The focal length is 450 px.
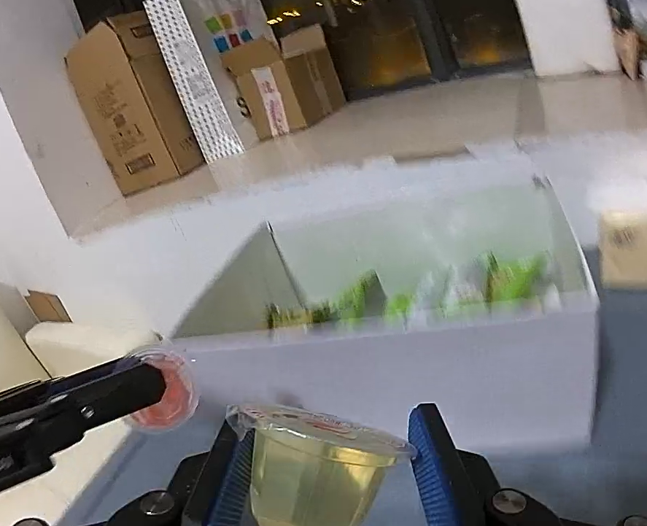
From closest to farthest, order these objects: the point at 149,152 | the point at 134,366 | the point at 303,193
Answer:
the point at 134,366
the point at 303,193
the point at 149,152

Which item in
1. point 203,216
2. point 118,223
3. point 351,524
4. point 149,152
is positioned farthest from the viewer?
point 149,152

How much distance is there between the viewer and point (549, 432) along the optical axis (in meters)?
0.244

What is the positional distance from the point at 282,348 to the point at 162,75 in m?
0.802

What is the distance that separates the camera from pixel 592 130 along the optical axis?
386mm

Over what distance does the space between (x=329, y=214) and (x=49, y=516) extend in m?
0.782

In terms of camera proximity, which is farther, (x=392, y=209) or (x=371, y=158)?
(x=371, y=158)

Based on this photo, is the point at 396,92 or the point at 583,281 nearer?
the point at 583,281

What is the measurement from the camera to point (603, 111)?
1.423 feet

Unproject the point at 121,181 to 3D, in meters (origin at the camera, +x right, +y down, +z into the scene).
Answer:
(-0.482, -0.202, 0.990)

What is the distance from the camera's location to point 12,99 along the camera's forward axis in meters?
0.761

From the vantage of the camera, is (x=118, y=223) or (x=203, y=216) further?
(x=118, y=223)

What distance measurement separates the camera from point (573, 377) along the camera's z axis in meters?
0.217

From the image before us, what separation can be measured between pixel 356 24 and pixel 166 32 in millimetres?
430

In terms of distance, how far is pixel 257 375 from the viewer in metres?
0.282

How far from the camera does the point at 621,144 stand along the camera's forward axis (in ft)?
1.208

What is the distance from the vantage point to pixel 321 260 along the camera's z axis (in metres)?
0.468

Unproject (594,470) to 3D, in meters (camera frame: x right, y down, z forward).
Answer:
(0.171, 0.127, 0.222)

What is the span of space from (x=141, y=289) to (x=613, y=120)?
84.5 centimetres

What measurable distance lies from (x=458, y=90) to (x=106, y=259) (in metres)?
0.770

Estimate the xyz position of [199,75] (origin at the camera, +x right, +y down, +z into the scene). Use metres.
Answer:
(-0.251, -0.385, 0.836)

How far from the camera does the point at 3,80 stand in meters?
0.735

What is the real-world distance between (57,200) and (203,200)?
46.6cm
